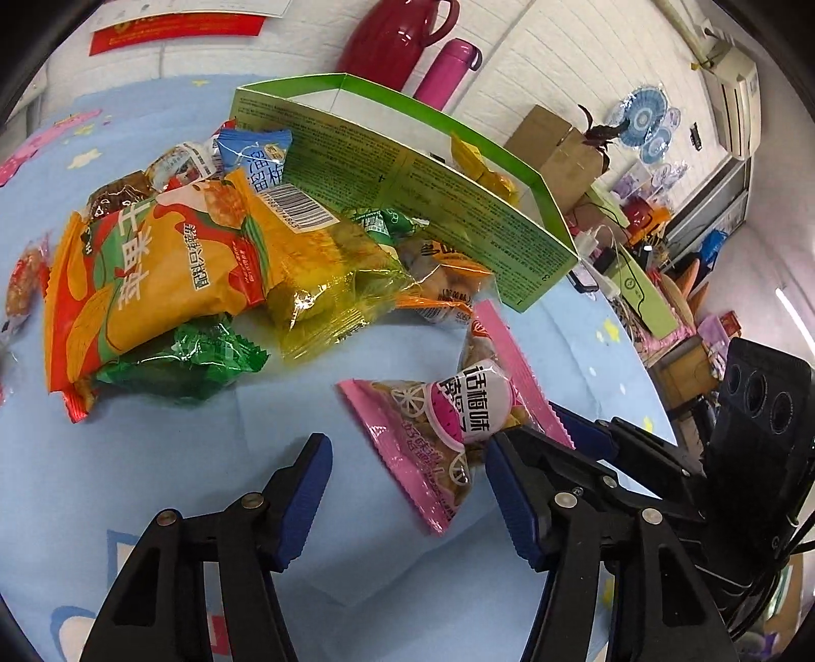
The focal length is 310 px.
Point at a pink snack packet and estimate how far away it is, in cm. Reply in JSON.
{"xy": [428, 433], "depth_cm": 12.6}
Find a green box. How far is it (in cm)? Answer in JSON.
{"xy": [344, 159], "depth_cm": 17.3}
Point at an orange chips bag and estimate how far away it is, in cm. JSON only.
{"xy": [173, 258], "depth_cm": 7.3}
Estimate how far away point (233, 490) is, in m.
0.10
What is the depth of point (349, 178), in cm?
18.4
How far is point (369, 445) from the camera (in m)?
0.14
